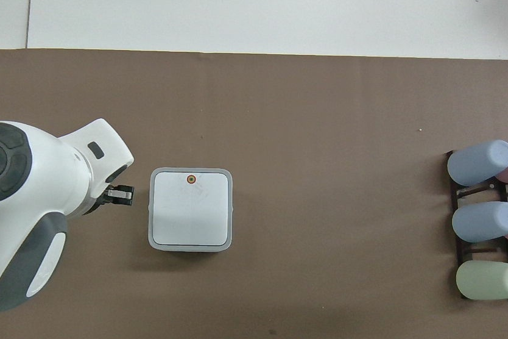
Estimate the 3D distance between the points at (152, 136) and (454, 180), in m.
0.641
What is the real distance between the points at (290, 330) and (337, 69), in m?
0.579
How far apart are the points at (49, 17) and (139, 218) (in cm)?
50.1
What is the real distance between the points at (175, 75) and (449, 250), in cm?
69.6
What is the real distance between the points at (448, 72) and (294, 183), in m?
0.434
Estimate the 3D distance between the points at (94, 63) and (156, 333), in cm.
59.9
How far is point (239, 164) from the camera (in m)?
0.897
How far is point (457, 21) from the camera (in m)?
0.950
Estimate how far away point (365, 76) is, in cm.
92.8
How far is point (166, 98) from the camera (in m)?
0.922
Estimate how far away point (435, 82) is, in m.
0.927
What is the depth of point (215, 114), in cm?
91.7
